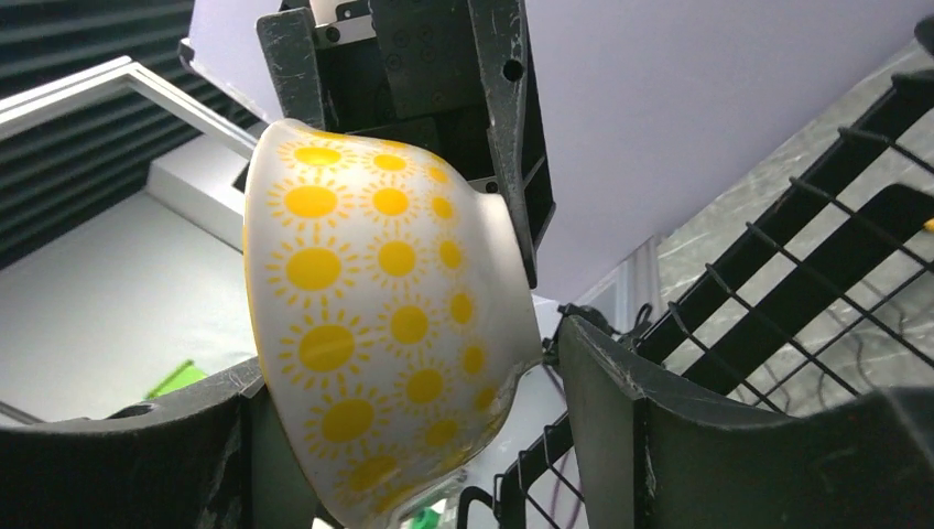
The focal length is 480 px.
What's the forward offset of the dish rack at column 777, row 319 from the fingertips along the tool axis, in m? 0.030
Is the yellow dotted bowl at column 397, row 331 rightward of where the gripper currently is? (yes/no) no
What lateral offset do the fingertips have to make up to be aligned with the dish rack, in m? Count right as positive. +0.133
